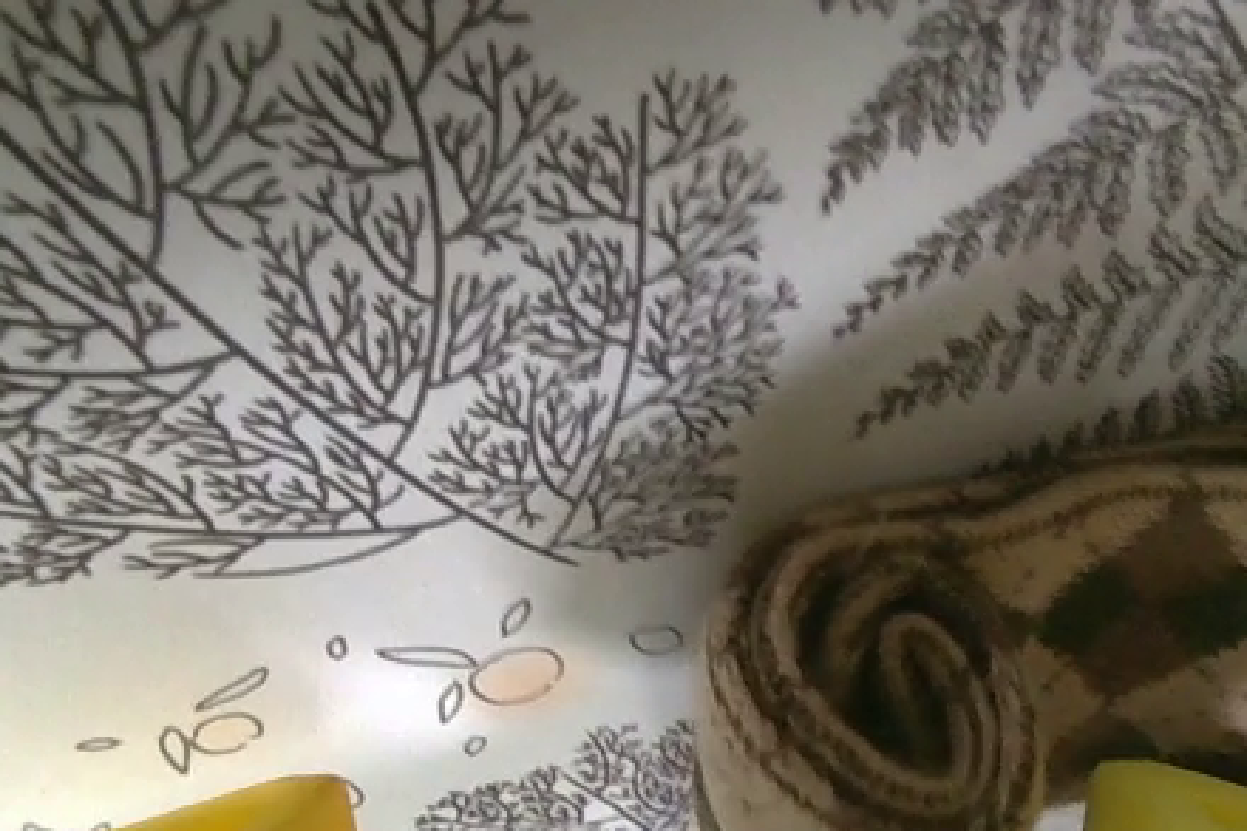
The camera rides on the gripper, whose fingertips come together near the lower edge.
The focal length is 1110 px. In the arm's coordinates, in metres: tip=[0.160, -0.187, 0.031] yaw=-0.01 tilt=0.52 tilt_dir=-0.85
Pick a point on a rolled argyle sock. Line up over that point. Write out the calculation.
Rolled argyle sock: pixel (877, 718)
Going straight down, the gripper lands at: (644, 632)
Offset right in the picture ≈ 0.015 m
Offset up in the picture ≈ 0.006 m, after correcting for the viewing angle (in raw pixels, the point is below the landing spot)
Picture right, in the arm's axes = (cos(yaw), sin(yaw)) = (cos(-0.01), sin(-0.01)) = (1.000, -0.010)
Picture up, in the arm's axes = (-sin(yaw), cos(yaw)) = (0.010, 1.000)
Move = offset right · picture right + offset up · picture up = 0.015 · (1.000, -0.010) + 0.006 · (0.010, 1.000) = (0.015, 0.006) m
Target = tip + move = (0.160, -0.187) + (0.015, 0.006) = (0.175, -0.181) m
Distance to move = √(0.015² + 0.006²) = 0.016 m
Already lined up (within 0.02 m)? 0.016 < 0.02, so yes
